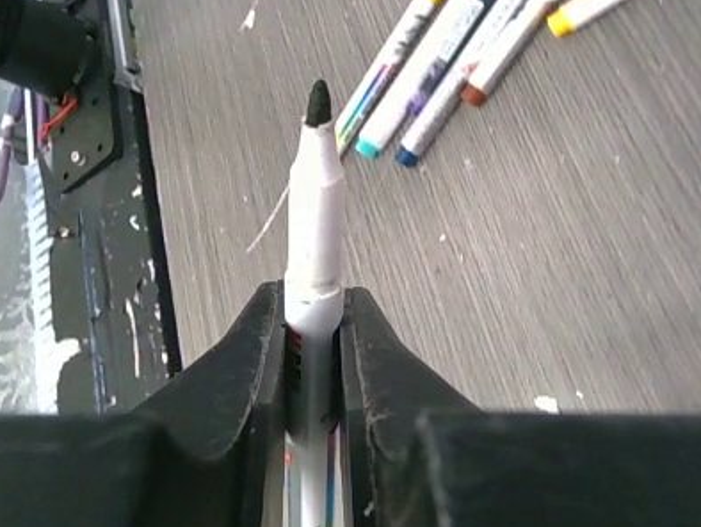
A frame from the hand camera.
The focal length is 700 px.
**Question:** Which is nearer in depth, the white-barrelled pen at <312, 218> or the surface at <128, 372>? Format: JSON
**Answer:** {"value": "white-barrelled pen at <312, 218>"}

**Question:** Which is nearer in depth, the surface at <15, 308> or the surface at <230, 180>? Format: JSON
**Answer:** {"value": "surface at <230, 180>"}

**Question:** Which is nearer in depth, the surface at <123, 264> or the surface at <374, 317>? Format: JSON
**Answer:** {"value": "surface at <374, 317>"}

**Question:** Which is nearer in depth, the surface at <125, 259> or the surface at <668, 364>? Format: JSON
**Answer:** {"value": "surface at <668, 364>"}

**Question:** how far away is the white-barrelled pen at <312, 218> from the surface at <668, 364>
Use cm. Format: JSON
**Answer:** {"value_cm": 18.4}

